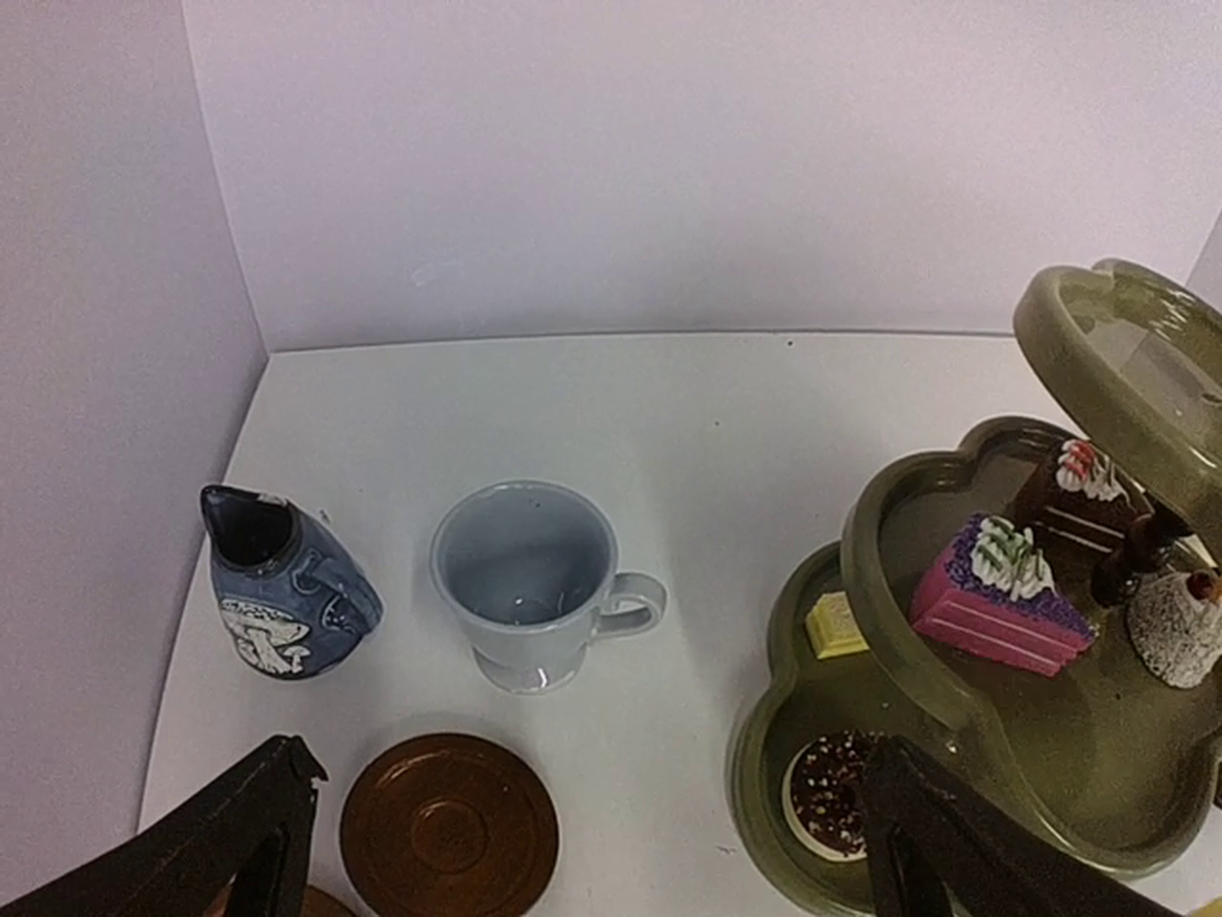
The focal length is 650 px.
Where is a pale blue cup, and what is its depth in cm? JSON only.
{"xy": [531, 583], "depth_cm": 35.0}
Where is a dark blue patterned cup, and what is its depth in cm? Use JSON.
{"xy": [283, 583], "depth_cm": 30.3}
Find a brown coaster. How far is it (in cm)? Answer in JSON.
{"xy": [449, 831], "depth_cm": 27.9}
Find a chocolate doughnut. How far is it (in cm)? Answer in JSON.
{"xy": [829, 793], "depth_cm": 26.8}
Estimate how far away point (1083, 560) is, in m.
0.239
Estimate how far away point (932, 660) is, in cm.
20.3
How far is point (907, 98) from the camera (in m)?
0.453
